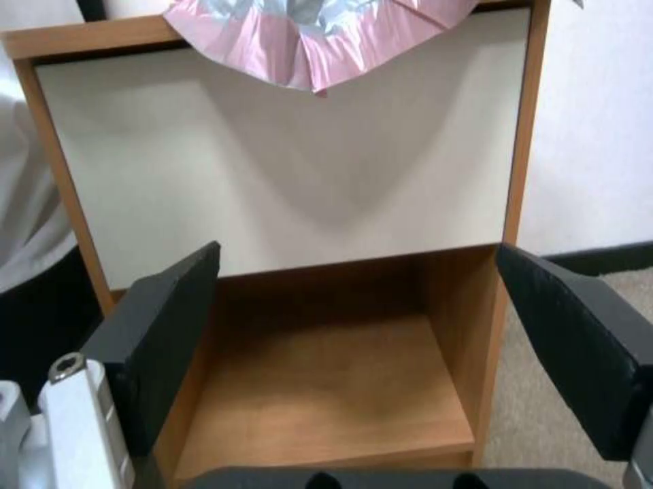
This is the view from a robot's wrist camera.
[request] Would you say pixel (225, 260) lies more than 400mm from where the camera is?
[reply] no
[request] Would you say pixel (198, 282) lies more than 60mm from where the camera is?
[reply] yes
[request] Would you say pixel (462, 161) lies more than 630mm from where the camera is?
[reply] no
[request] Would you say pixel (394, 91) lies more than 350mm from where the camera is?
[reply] no
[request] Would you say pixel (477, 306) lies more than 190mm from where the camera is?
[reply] yes
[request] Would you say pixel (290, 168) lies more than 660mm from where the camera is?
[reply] no
